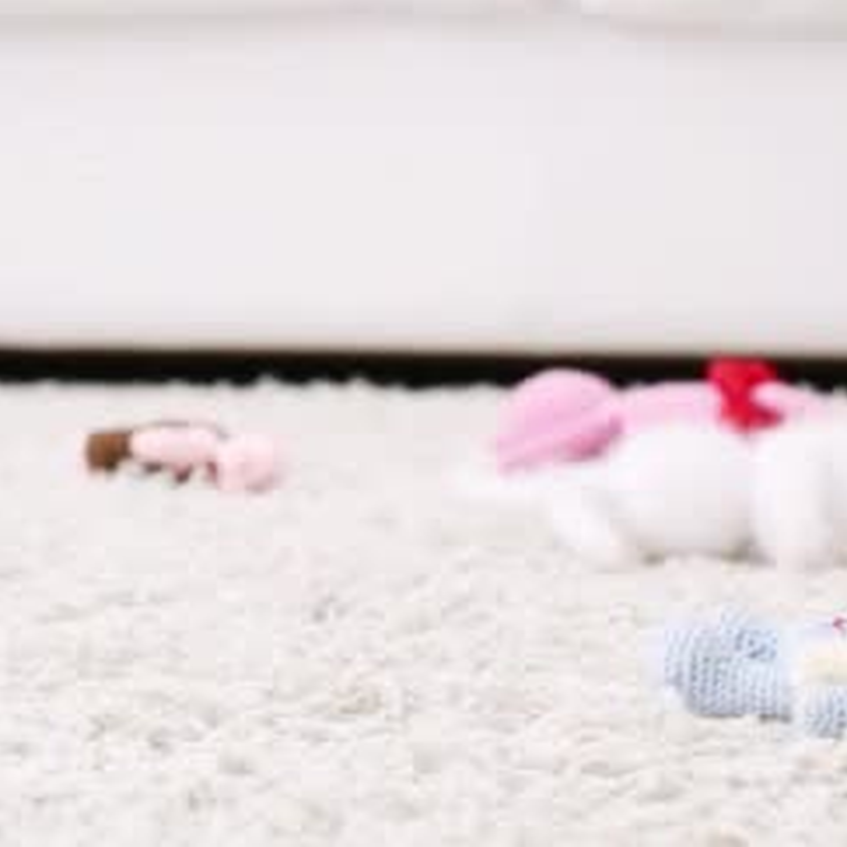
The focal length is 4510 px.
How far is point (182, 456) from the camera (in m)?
2.67
